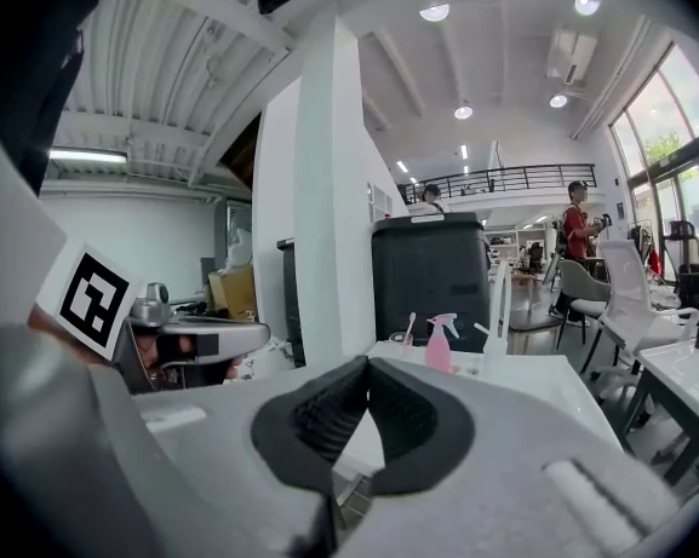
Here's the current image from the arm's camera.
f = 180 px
Operator: Estimate the true distance between the bottle at [439, 341] and point [291, 332]. Answer in m. No need to be exact. Number only.
Robot: 1.09
Operator: Between the bottle at [439, 341] and point [344, 333], how much farther out is the latter? Answer in m. No need to be exact. Number only.
Robot: 0.10
Operator: Determine whether point [227, 350] or point [236, 159] is closer to the camera.
Robot: point [227, 350]
